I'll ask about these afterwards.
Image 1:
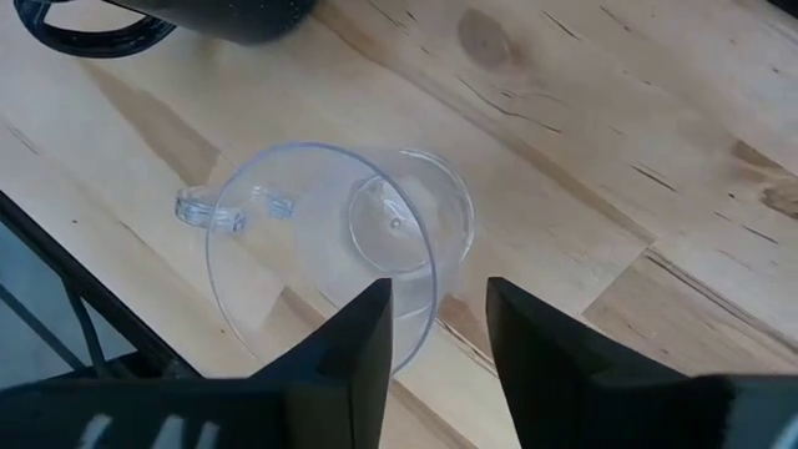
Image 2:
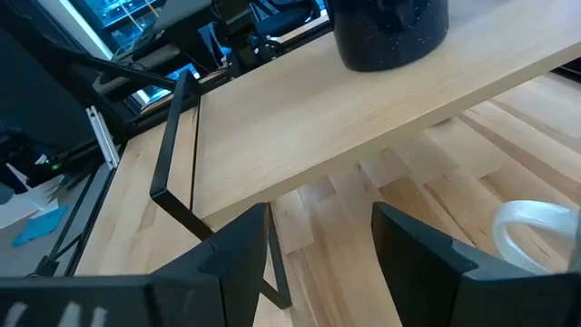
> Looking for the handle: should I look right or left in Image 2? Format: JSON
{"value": "right"}
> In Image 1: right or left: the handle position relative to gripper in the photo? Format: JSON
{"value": "left"}
